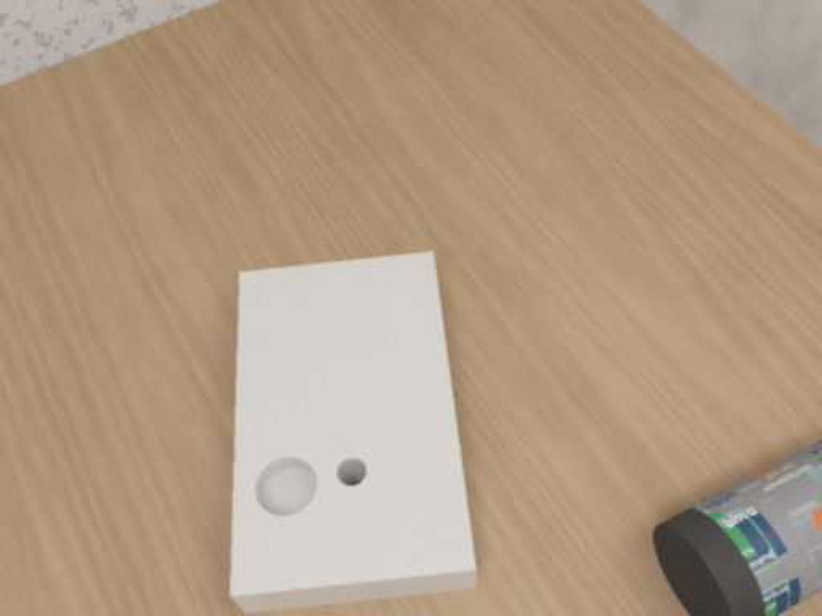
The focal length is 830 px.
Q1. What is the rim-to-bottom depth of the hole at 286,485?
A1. 1.4 cm

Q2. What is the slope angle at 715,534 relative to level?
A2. 19°

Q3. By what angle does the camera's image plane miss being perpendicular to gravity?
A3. 34°

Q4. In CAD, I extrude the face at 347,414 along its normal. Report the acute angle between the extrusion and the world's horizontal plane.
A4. 90°

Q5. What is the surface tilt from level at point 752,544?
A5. 3°

